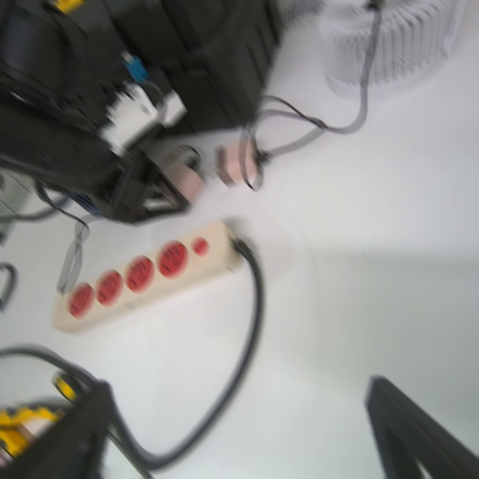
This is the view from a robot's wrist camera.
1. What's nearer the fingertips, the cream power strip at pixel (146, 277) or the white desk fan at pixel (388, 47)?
the cream power strip
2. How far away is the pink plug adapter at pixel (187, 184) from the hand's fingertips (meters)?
approximately 0.300 metres
